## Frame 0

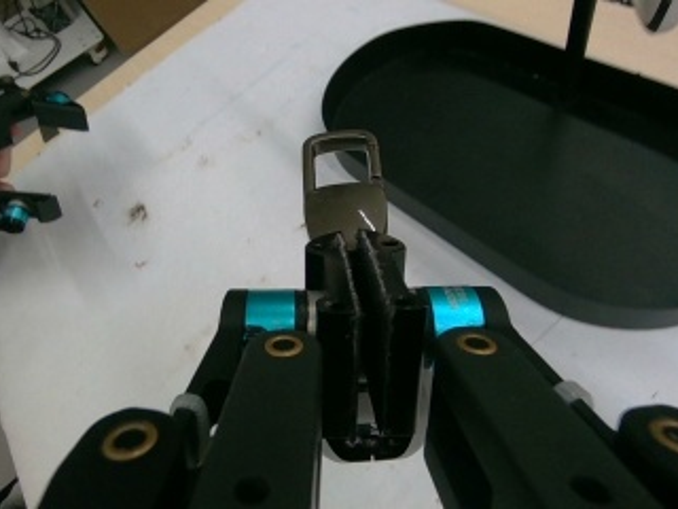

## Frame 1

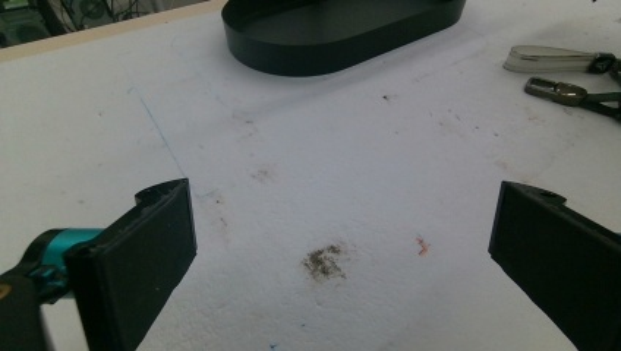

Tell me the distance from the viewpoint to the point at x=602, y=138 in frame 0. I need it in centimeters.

Approximately 31.8 cm.

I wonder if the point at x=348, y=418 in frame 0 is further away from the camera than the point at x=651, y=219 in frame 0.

No.

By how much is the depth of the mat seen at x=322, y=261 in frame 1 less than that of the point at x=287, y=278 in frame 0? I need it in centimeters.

14.5 cm.

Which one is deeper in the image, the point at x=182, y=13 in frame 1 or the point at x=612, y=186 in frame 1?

The point at x=182, y=13 in frame 1.

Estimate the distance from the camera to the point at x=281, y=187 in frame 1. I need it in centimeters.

Approximately 20.6 cm.

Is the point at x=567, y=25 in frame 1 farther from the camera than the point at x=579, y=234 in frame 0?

Yes.

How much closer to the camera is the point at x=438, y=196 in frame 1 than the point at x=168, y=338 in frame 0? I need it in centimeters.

11.2 cm.

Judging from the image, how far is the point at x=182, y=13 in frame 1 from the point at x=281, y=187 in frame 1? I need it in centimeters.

Approximately 30.8 cm.

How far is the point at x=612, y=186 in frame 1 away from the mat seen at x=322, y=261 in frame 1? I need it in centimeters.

Approximately 20.6 cm.

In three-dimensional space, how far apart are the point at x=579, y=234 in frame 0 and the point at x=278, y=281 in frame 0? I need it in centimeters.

Approximately 19.1 cm.

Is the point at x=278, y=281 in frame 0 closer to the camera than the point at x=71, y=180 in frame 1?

No.

